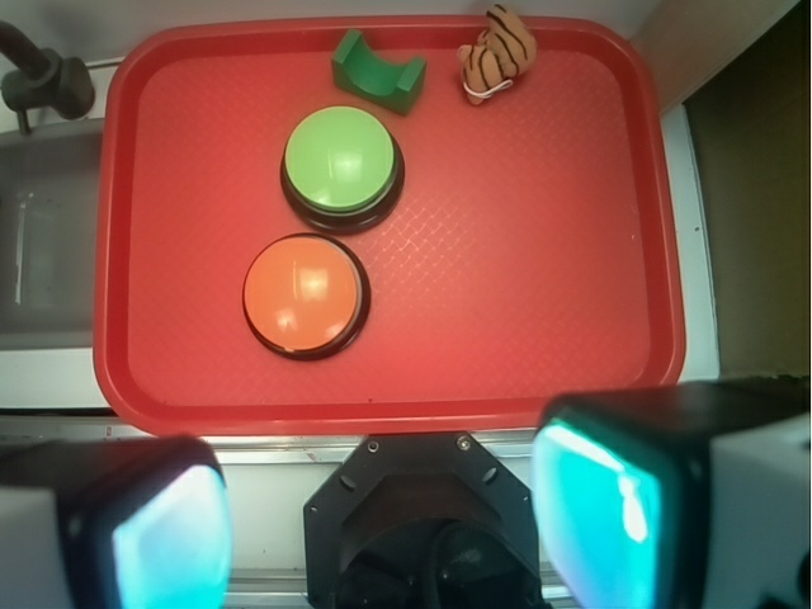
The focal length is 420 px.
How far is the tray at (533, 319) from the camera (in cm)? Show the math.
Actual size ≈ 40.5 cm
Opposite edges: (99, 230), (673, 219)
Size in pixels = √((673 − 99)² + (230 − 219)²) = 574 px
Depth = focal length × actual size / size in pixels = 420 × 40.5 / 574 = 29.6 cm
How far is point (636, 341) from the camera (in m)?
0.29
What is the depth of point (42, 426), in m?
0.29
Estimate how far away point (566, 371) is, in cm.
29.2
